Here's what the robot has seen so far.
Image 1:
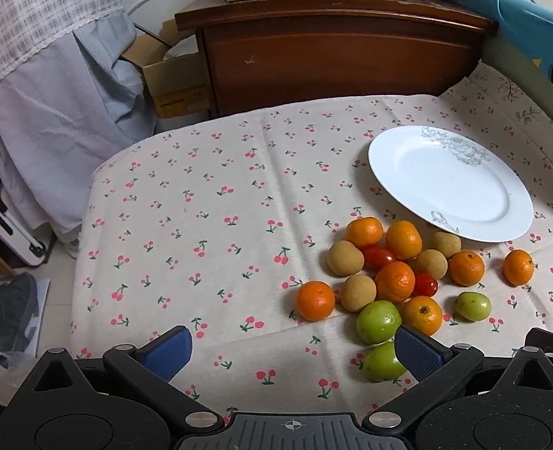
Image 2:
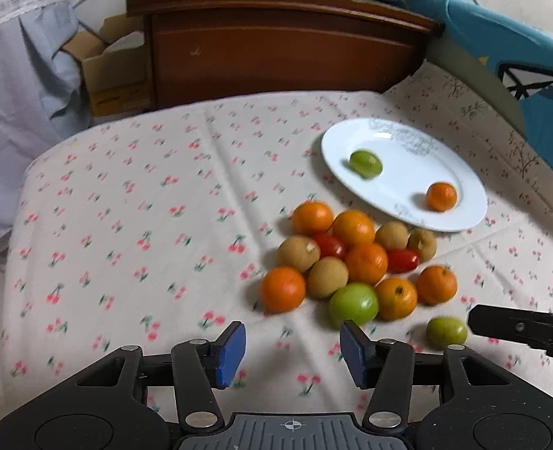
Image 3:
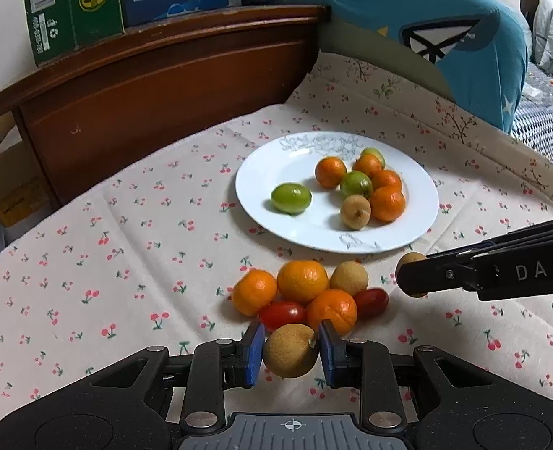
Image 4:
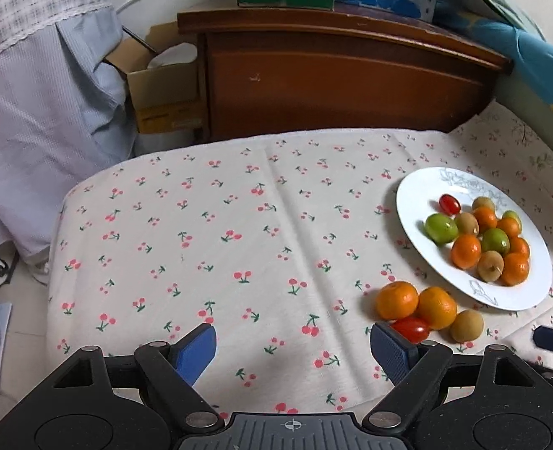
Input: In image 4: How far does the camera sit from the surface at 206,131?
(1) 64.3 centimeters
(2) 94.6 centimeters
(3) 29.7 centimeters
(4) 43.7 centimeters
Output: (4) 43.7 centimeters
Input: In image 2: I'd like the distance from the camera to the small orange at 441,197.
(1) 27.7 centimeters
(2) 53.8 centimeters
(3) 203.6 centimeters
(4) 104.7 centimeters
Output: (1) 27.7 centimeters
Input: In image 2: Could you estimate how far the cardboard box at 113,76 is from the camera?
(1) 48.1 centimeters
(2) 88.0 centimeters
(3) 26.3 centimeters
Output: (1) 48.1 centimeters
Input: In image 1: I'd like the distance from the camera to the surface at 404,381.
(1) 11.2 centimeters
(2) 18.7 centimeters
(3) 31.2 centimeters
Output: (2) 18.7 centimeters
